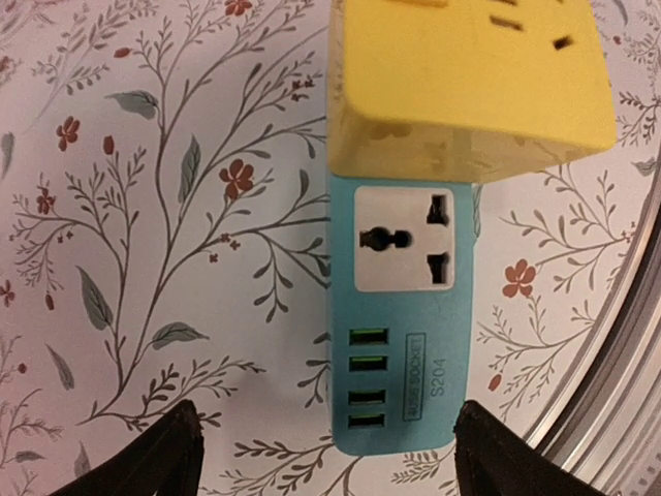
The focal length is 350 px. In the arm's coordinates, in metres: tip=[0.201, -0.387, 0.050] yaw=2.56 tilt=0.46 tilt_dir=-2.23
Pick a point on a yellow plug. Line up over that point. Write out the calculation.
Yellow plug: pixel (450, 90)
Spot straight below the gripper: (326, 399)
Offset right in the picture ≈ 0.019 m
Offset up in the picture ≈ 0.077 m
Picture right, in the arm's axes = (cos(yaw), sin(yaw)) = (cos(2.56), sin(2.56)) = (-0.836, 0.549)
Picture up, in the arm's axes = (-sin(yaw), cos(yaw)) = (-0.549, -0.836)
Move = offset right × picture right + offset up × picture up = 0.019 × (-0.836, 0.549) + 0.077 × (-0.549, -0.836) = (-0.058, -0.054) m
Goal = tip + move = (0.201, -0.387) + (-0.058, -0.054) = (0.143, -0.441) m
Length of the move = √((-0.058)² + (-0.054)²) = 0.079 m
Lined up before moving (within 0.02 m)? 0.079 ≥ 0.02, so no
